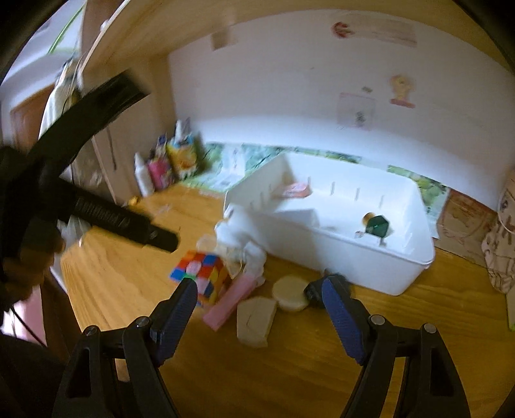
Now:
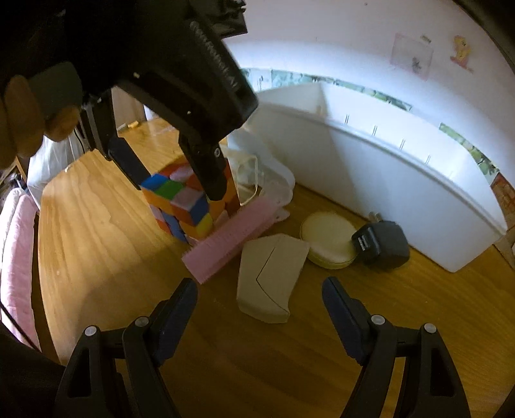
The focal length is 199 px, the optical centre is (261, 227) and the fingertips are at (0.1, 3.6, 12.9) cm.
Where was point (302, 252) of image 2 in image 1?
[272, 305]
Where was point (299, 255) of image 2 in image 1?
[271, 307]
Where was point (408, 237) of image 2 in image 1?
[352, 280]
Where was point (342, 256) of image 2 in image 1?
[299, 303]
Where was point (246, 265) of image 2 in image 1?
[240, 317]
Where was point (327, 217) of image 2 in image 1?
[288, 279]
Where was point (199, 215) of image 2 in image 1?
[209, 292]
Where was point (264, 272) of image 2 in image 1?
[251, 319]
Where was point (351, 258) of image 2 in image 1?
[305, 303]
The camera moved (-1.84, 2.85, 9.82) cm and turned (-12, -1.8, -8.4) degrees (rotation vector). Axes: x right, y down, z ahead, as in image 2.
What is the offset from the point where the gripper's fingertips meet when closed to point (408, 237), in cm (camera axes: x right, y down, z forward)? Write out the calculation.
Same point in image 1: (352, 280)
Lens distortion: too large to triangulate
Depth ≈ 15.5 cm
Right of the camera ≈ 14.4 cm
Down from the camera ≈ 1.0 cm
Offset = (right, down, depth) - fingertips = (14.4, 1.0, 15.5) - (0.1, 3.6, 12.9) = (14.3, -2.6, 2.6) cm
Is that point where the fingertips would close? no
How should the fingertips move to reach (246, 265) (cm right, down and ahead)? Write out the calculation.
Same point in image 1: (240, 317)
Lens distortion: small
With the camera's turn undone = (240, 317) rotated by (12, 1.8, 8.4) degrees = (238, 267)
Shift in x = 238 - 246 = -8 px, too small to triangulate
Depth ≈ 12.3 cm
Right of the camera = (x - centre x) * depth / focal length = (246 - 261) * 12.3 / 199 = -0.9 cm
Down from the camera = (y - centre y) * depth / focal length = (265 - 227) * 12.3 / 199 = 2.3 cm
Offset = (right, down, depth) - fingertips = (-0.9, 2.3, 12.3) - (0.1, 3.6, 12.9) = (-1.0, -1.3, -0.6) cm
Is that point where the fingertips would close? maybe
